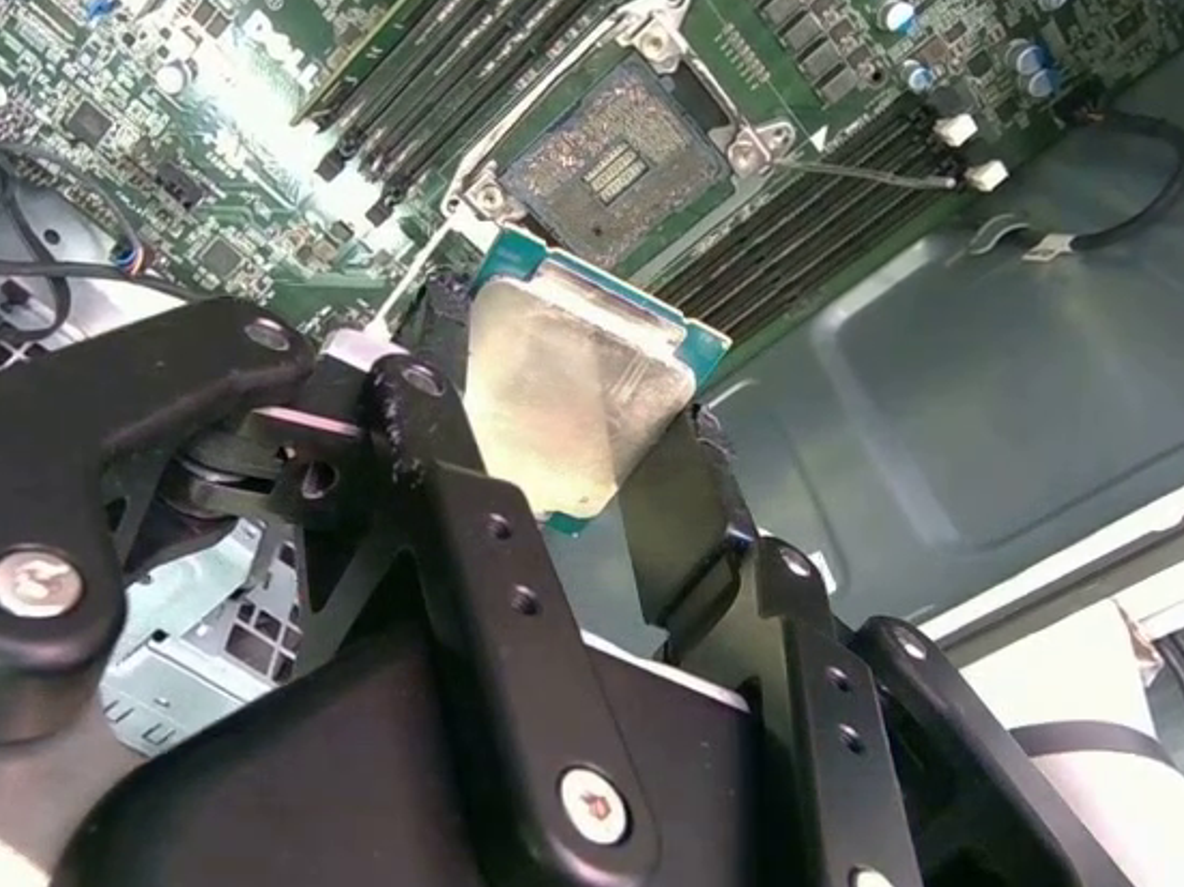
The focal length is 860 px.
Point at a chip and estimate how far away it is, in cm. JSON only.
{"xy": [628, 160], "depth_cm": 27.8}
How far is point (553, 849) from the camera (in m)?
0.06
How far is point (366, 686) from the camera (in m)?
0.07
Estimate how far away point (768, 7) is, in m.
0.25
